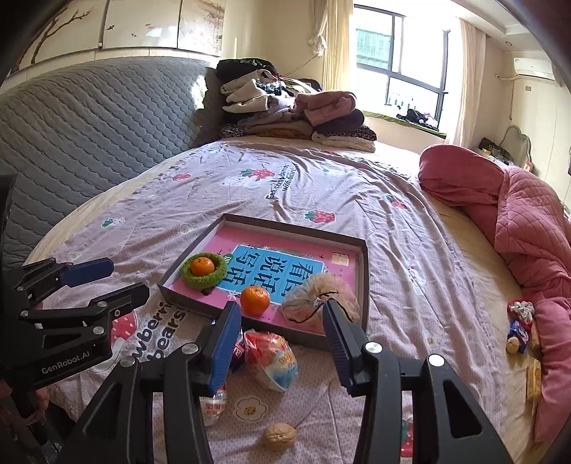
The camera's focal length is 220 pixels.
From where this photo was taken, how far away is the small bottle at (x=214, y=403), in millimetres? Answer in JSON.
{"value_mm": 165}
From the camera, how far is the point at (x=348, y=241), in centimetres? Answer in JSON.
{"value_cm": 41.2}
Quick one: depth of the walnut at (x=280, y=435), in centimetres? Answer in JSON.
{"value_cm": 15.7}
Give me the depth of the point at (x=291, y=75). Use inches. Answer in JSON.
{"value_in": 79.9}
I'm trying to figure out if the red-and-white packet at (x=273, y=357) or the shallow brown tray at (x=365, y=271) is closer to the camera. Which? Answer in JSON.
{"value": "red-and-white packet"}
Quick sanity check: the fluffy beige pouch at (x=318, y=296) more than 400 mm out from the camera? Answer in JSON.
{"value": false}
